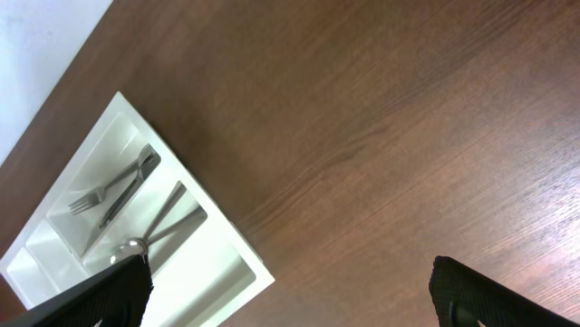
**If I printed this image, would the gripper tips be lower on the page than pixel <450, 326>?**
No

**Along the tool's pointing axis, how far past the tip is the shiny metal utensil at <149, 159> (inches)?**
13.2 inches

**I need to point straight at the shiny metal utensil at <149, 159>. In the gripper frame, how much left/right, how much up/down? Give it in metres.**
Left 0.212 metres; down 0.110 metres

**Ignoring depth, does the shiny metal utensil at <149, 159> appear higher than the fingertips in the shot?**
Yes

